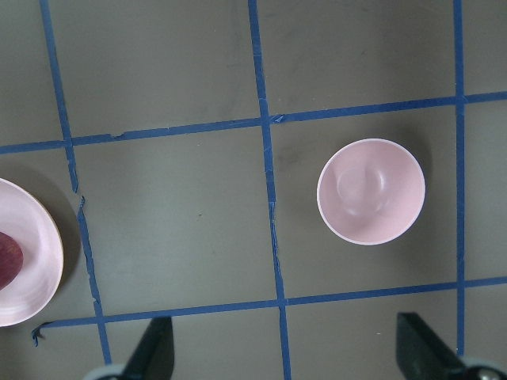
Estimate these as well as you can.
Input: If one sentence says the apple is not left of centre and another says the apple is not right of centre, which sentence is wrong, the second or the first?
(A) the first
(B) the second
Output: A
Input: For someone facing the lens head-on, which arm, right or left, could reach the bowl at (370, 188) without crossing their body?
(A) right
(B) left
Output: B
